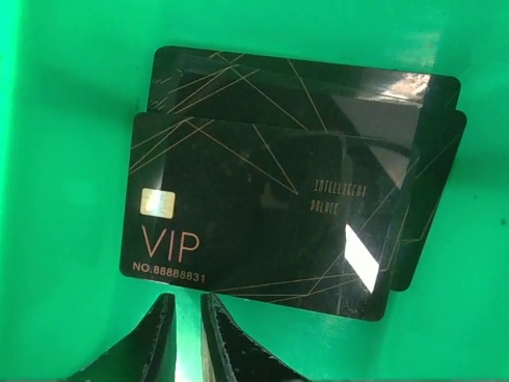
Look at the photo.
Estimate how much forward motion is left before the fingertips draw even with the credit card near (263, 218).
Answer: The credit card near (263, 218): 0.014m.
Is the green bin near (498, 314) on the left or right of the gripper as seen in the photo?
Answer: My answer: right.
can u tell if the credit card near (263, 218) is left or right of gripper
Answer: The credit card near (263, 218)? right.
